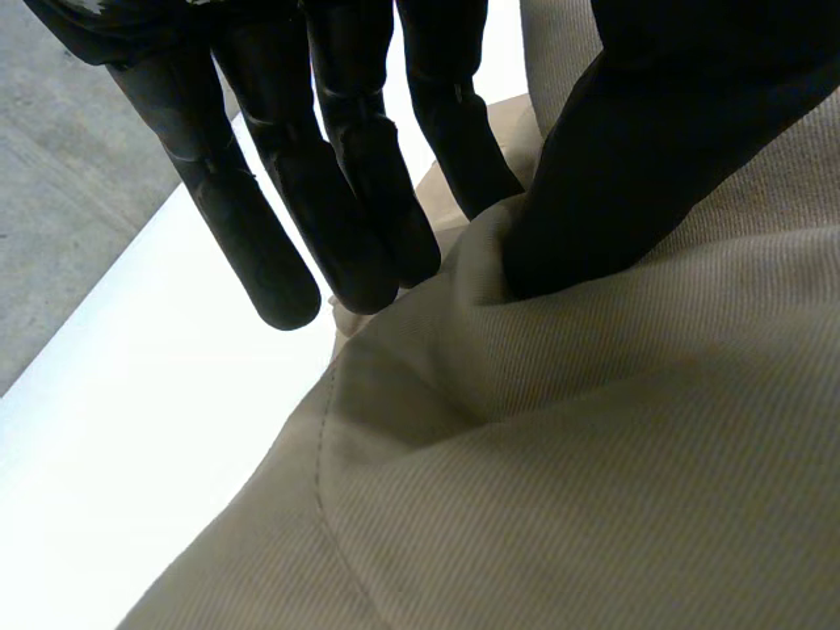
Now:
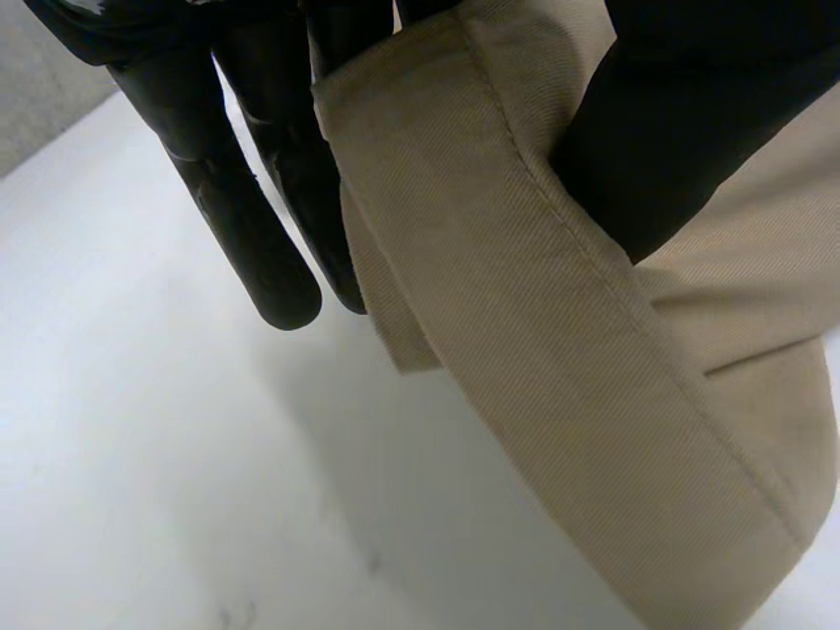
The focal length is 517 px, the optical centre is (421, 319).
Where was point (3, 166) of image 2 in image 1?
out of view
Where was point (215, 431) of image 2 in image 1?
out of view
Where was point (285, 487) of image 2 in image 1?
out of view
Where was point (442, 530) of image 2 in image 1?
out of view
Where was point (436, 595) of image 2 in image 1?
out of view
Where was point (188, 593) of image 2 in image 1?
out of view
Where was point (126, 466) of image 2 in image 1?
out of view
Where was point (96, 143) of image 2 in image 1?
[19, 437]
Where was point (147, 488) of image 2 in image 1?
out of view
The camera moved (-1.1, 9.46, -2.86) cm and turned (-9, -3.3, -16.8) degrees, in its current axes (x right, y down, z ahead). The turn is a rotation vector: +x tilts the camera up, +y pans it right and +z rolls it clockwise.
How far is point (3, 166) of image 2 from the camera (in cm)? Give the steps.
In image 1: out of view, so can't triangulate
Depth ~ 51.7 cm
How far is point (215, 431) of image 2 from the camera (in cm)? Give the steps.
In image 1: out of view, so can't triangulate
Depth ~ 19.2 cm
